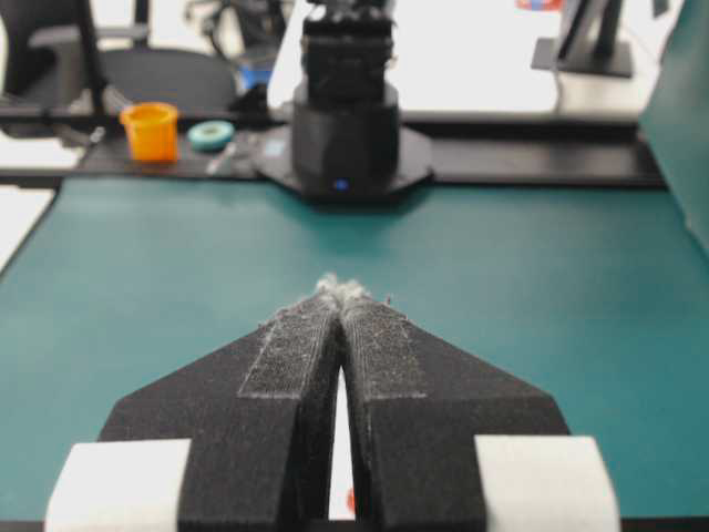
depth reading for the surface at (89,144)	0.978 m
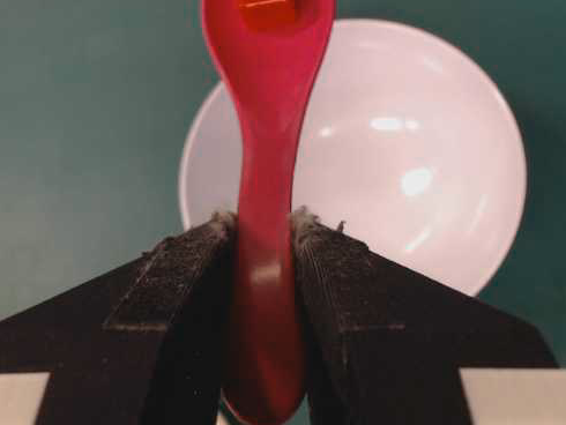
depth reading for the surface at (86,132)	0.456 m
